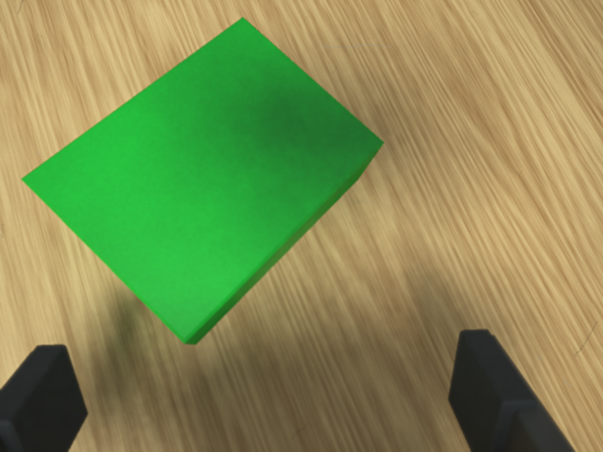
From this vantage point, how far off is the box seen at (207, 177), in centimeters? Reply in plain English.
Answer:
The range from the camera to the box seen at (207, 177) is 10.6cm.
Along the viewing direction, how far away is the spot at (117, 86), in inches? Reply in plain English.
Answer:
The distance between the lens and the spot at (117, 86) is 5.5in.
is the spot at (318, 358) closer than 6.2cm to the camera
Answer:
no
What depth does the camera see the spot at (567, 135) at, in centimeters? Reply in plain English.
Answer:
The spot at (567, 135) is at a depth of 16.3cm.
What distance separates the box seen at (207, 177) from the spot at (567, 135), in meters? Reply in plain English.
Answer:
The Euclidean distance from the box seen at (207, 177) to the spot at (567, 135) measures 0.143m.
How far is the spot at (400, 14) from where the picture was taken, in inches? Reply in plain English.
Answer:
The distance from the camera to the spot at (400, 14) is 6.6in.
